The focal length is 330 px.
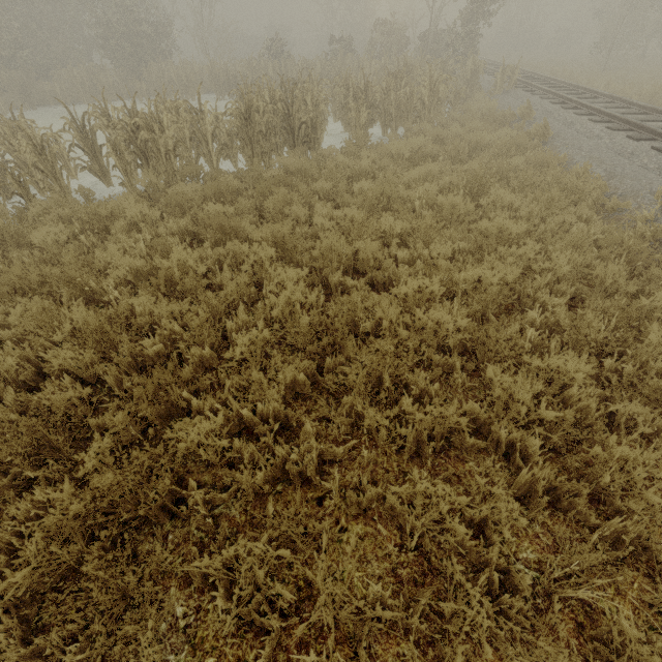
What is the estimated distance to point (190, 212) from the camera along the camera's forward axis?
6.52 metres

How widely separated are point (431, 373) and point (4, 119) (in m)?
11.3

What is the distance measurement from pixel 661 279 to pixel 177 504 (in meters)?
6.44

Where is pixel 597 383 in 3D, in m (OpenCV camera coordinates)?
(2.81, 0.55, 3.49)

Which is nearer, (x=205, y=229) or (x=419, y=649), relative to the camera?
(x=419, y=649)

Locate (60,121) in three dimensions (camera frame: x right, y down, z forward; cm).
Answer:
(-1365, -1057, 1670)

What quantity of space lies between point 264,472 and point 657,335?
406cm

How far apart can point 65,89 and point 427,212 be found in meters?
25.2

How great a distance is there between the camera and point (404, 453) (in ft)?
10.0

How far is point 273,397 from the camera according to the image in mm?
3197

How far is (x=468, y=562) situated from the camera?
2.43 meters

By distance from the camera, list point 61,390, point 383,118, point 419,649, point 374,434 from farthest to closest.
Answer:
1. point 383,118
2. point 61,390
3. point 374,434
4. point 419,649

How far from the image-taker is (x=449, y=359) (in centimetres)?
365

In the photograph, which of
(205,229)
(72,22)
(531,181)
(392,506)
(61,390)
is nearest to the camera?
(392,506)

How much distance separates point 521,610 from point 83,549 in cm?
304

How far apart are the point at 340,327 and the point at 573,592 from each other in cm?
262

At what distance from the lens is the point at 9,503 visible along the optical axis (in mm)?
2840

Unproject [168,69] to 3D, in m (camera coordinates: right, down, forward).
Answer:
(-10.14, -16.26, 20.61)

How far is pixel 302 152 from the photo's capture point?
352 inches

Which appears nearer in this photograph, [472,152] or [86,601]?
[86,601]

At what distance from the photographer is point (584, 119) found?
9914 mm

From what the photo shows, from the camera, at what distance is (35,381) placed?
12.0 feet

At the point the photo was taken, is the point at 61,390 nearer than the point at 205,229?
Yes
